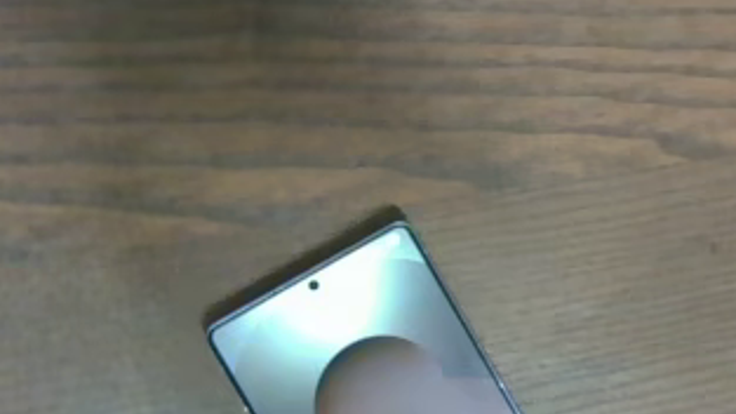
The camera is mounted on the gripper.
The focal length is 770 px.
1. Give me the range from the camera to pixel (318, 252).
Roughly 10.6 inches.
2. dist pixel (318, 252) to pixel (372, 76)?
Roughly 2.7 inches.
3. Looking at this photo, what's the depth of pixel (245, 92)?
Roughly 10.9 inches.
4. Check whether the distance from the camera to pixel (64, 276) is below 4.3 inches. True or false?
False.
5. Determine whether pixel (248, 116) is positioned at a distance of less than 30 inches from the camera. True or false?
True.
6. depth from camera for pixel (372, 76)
Roughly 11.2 inches.
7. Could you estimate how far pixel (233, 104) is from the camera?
Roughly 10.9 inches.
